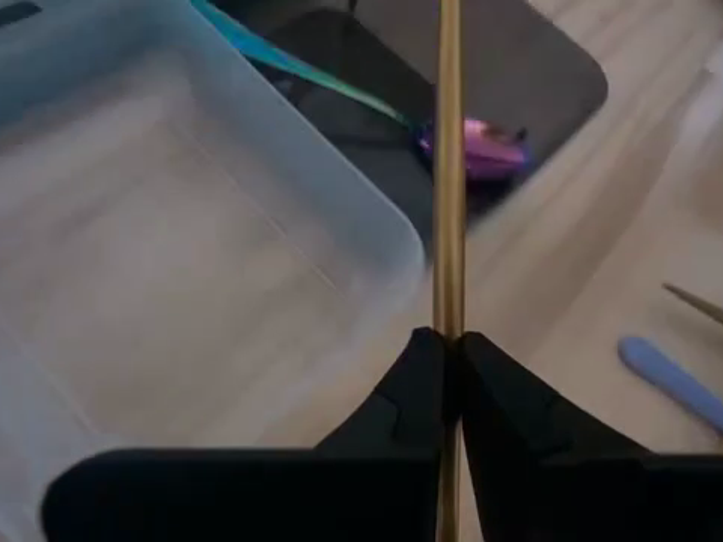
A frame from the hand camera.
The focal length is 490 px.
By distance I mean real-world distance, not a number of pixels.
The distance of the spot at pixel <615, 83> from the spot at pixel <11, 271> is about 0.40 m.
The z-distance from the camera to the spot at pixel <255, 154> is 0.27 m.
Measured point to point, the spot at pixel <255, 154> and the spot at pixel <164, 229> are 0.06 m apart.
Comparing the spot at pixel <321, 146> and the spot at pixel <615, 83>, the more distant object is the spot at pixel <615, 83>.
